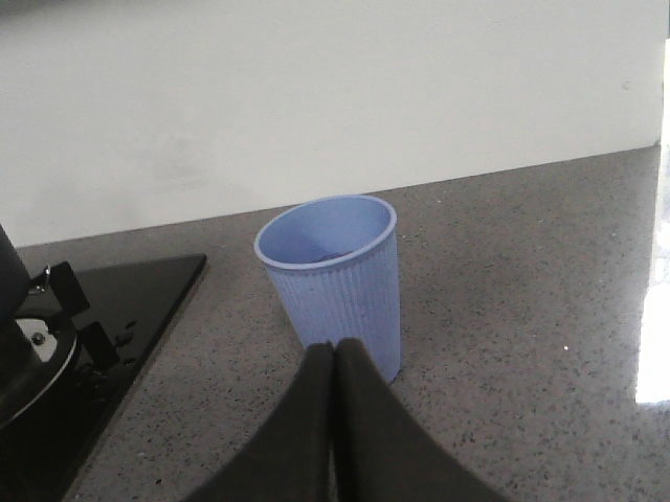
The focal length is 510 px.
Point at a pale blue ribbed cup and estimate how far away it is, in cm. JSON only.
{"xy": [331, 264], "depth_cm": 25.4}
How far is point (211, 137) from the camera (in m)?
0.57
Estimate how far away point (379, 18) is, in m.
0.50
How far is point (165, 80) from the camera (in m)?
0.55
